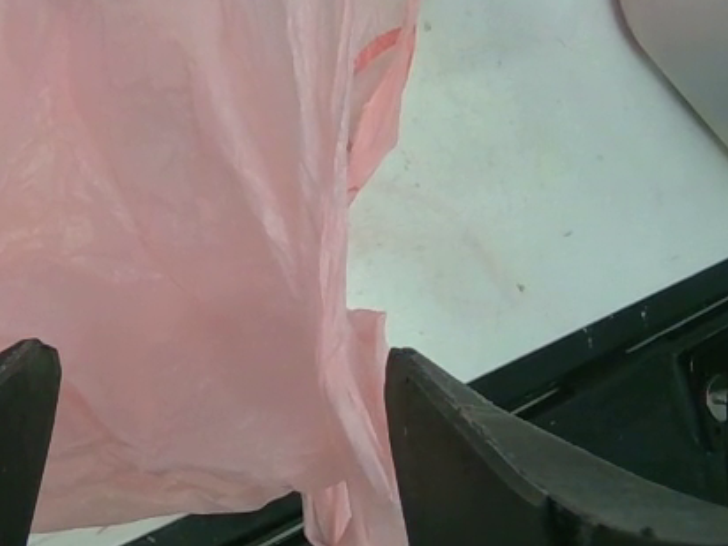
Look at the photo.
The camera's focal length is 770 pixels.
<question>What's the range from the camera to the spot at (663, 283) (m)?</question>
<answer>Roughly 0.530 m from the viewpoint.</answer>
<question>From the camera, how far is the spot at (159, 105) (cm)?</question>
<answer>The depth is 24.2 cm.</answer>
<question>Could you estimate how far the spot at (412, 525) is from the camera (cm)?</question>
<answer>It's roughly 13.0 cm from the lens.</answer>
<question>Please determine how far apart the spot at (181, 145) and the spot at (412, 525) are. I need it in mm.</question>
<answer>About 151 mm.</answer>
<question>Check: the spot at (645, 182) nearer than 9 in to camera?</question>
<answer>no</answer>
